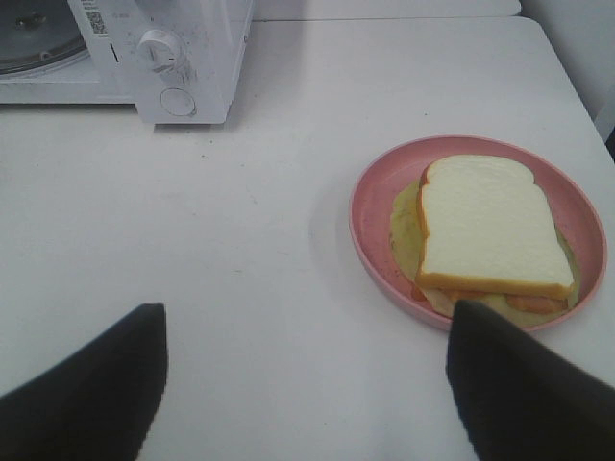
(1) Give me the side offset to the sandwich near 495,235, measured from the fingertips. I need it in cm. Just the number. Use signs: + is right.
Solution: 15.1
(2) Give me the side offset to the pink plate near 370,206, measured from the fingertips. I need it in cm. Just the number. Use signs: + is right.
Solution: 6.6
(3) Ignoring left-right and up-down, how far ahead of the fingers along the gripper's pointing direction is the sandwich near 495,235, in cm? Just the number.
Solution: 24.0
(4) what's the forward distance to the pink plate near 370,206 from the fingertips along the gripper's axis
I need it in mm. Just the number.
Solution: 322
